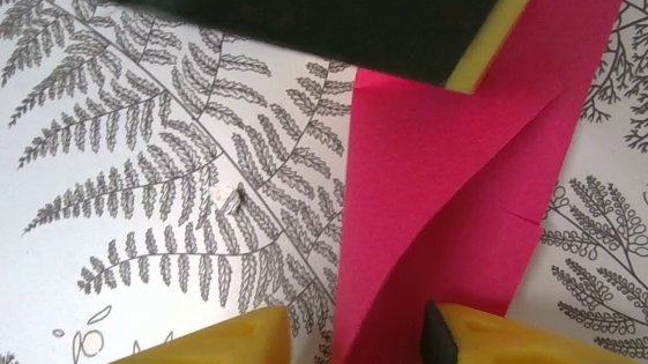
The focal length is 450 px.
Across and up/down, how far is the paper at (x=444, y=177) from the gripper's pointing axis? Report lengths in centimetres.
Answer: right 2 centimetres; up 3 centimetres
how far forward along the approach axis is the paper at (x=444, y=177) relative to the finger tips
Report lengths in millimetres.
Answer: 15 millimetres
